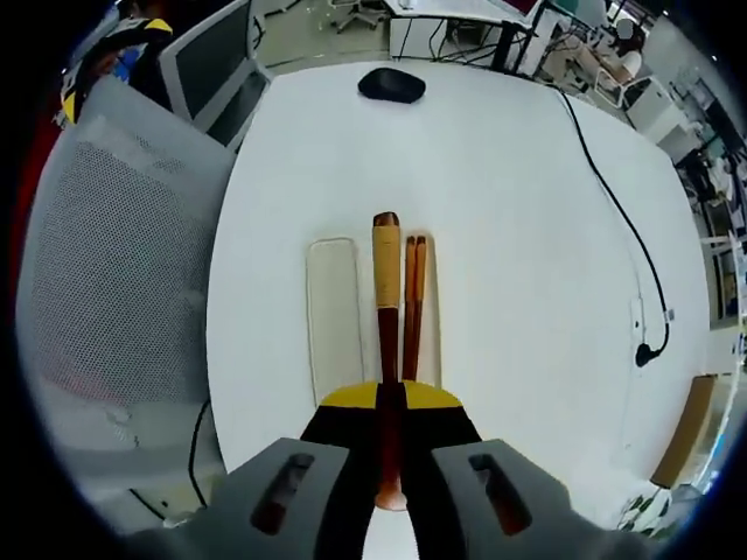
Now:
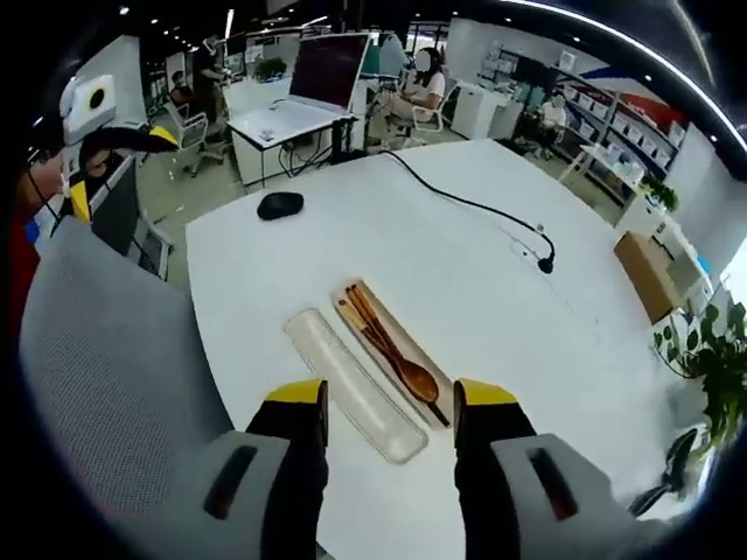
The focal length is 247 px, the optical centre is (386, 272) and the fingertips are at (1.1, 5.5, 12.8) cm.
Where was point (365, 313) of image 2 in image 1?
[412, 287]
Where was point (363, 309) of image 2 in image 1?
[412, 281]
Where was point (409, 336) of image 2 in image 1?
[438, 356]
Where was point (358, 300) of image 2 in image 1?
[414, 264]
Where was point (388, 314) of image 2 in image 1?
[436, 306]
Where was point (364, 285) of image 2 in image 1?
[433, 246]
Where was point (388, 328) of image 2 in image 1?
[426, 326]
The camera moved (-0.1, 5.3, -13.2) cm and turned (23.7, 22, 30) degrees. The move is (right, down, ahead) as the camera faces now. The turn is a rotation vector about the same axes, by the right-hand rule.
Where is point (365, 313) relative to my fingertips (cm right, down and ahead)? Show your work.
In image 1: (412, 287)
Lens distortion: small
With the camera's turn undone = (412, 287) rotated by (-23.7, -22, -30) degrees = (350, 406)
Disparity in y = 406 − 313 = 93 px
Pixels from centre = 406 − 272 = 134 px
Depth = (focal length × move down − pixels from centre × move ahead) ÷ disparity = (247 × 5.3 − 134 × (-13.2)) ÷ 93 = (1309.1 − (-1768.8)) ÷ 93 = 3077.9 ÷ 93 = 33.1 cm
Right of the camera = (x − centre x) × depth ÷ focal length = (365 − 386) × 33.1 ÷ 247 = -2.8 cm
Down from the camera = (y − centre y) × depth ÷ focal length = (313 − 272) × 33.1 ÷ 247 = 5.5 cm
Offset = (right, down, depth) − fingertips = (-2.8, 5.5, 33.1) − (1.1, 5.5, 12.8) = (-3.9, 0.0, 20.3) cm
Between the fingers? no
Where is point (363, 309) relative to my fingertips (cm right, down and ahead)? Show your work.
In image 1: (412, 281)
Lens distortion: small
With the camera's turn undone = (412, 281) rotated by (-23.7, -22, -30) degrees = (347, 399)
Disparity in y = 399 − 309 = 90 px
Pixels from centre = 399 − 272 = 127 px
Depth = (focal length × move down − pixels from centre × move ahead) ÷ disparity = (247 × 5.3 − 127 × (-13.2)) ÷ 90 = (1309.1 − (-1676.4)) ÷ 90 = 2985.5 ÷ 90 = 33.2 cm
Right of the camera ≈ -3.2 cm
Down from the camera ≈ 5.1 cm
Offset = (right, down, depth) − fingertips = (-3.2, 5.1, 33.2) − (1.1, 5.5, 12.8) = (-4.3, -0.4, 20.4) cm
Between the fingers? no
